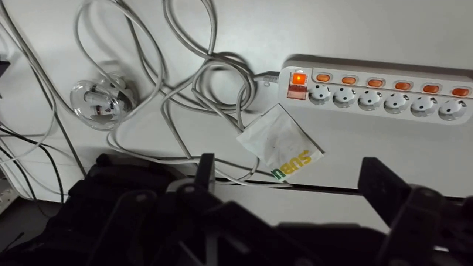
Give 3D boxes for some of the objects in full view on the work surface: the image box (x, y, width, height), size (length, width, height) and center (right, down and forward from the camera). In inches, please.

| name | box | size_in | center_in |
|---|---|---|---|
| white paper napkin packet | [237, 104, 86, 77] | [6.0, 4.8, 0.8] | [3.7, 1.1, 23.5] |

